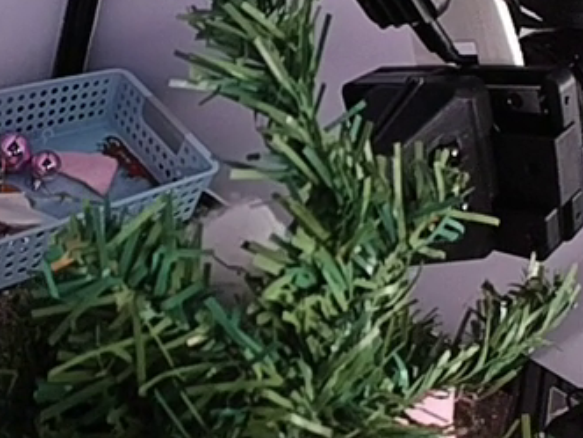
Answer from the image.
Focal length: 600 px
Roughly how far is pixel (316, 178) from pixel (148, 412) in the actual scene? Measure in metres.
around 0.061 metres
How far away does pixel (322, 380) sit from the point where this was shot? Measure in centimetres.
around 12.5 centimetres
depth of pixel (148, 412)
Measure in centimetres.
around 12.2 centimetres
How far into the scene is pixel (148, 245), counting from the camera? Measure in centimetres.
around 12.2 centimetres
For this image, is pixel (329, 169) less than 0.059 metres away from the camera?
no
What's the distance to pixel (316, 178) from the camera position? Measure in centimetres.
around 12.6 centimetres
